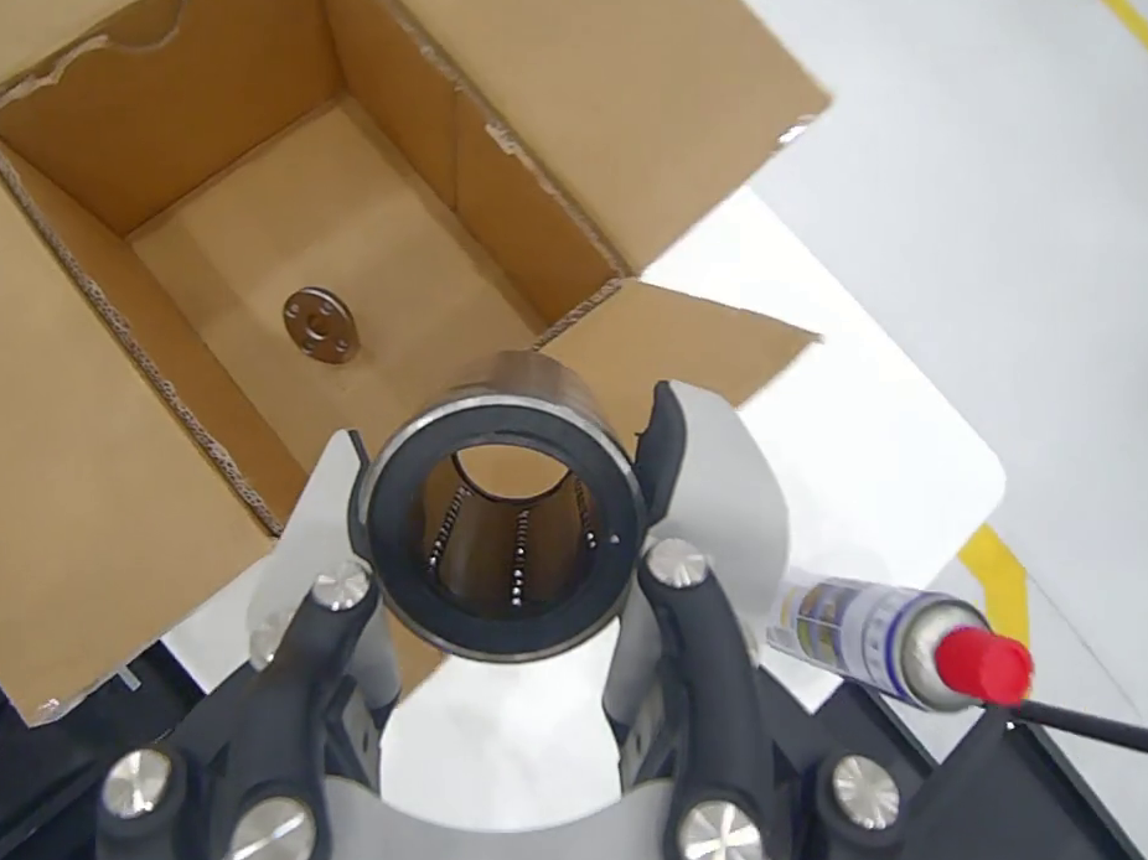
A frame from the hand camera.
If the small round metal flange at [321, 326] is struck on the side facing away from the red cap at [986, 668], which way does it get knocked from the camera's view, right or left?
right
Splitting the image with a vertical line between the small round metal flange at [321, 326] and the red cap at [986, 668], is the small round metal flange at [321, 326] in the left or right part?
left
